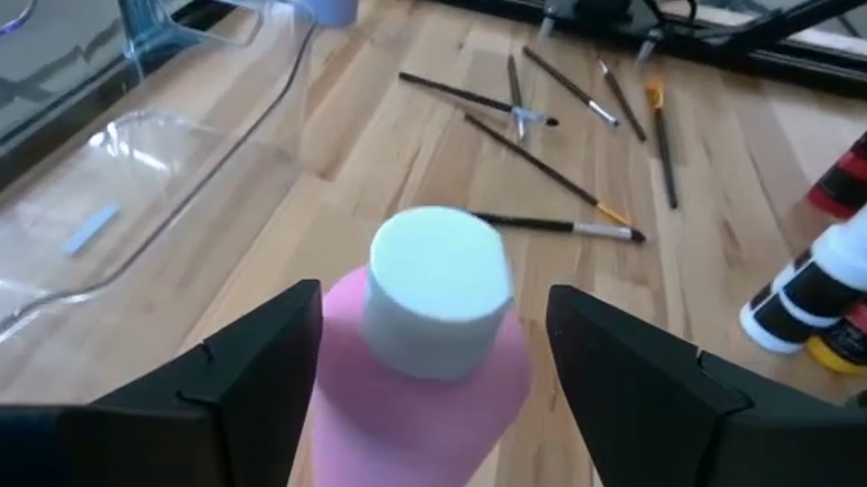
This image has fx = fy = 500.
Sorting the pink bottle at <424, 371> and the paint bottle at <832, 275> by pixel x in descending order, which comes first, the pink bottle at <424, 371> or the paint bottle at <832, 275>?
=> the paint bottle
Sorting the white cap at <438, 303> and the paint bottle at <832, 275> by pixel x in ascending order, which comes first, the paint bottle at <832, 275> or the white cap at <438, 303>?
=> the white cap
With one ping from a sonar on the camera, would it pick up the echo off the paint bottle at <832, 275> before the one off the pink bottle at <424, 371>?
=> no
